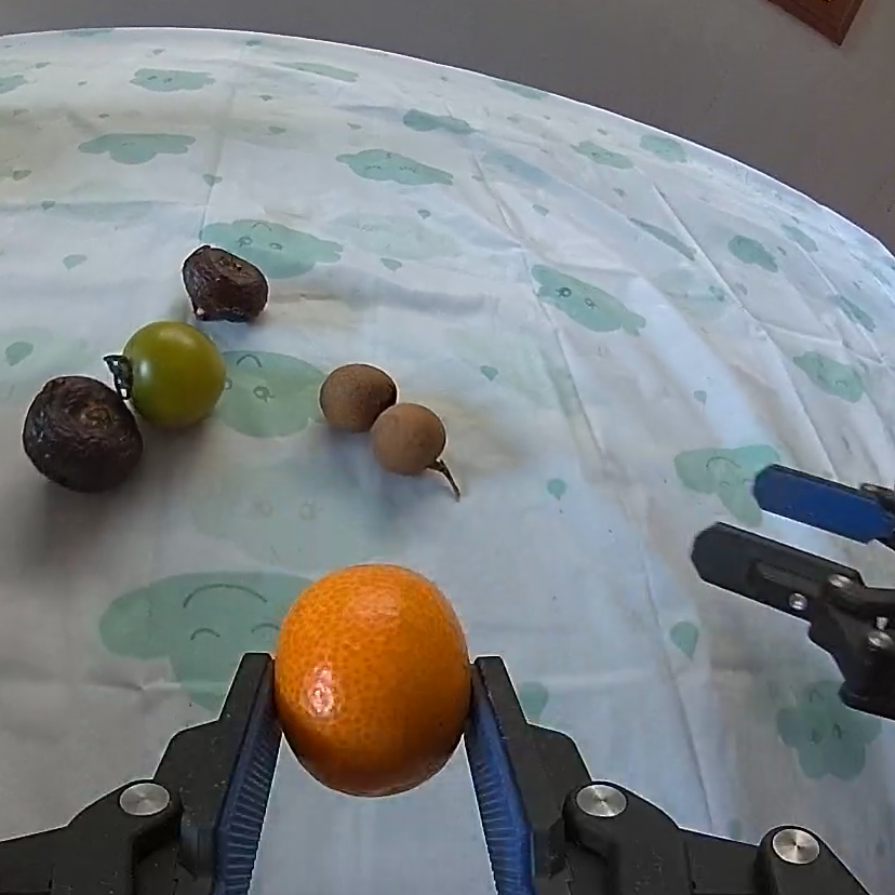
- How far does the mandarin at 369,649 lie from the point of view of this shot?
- 102 millimetres
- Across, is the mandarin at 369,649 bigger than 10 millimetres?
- yes
